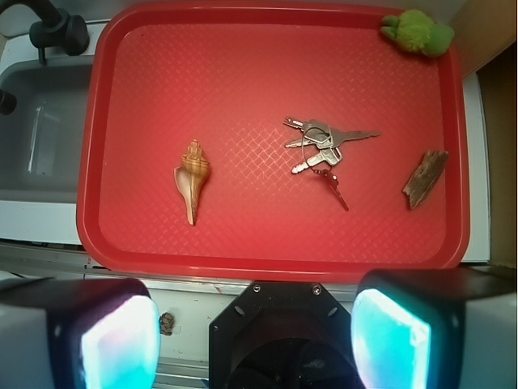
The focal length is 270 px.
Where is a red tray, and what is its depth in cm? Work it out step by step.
Location: (242, 49)
Edges: (84, 133), (466, 147)
Apparent span = sqrt((466 - 84)**2 + (147 - 133)**2) = 382 px
True span ~ 41.5 cm
Distance = focal length * true span / apparent span = 270 * 41.5 / 382 = 29.3 cm
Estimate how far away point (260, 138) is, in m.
0.29
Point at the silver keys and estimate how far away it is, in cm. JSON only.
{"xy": [321, 146], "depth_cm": 28.6}
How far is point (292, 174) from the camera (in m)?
0.29
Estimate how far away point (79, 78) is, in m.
0.32
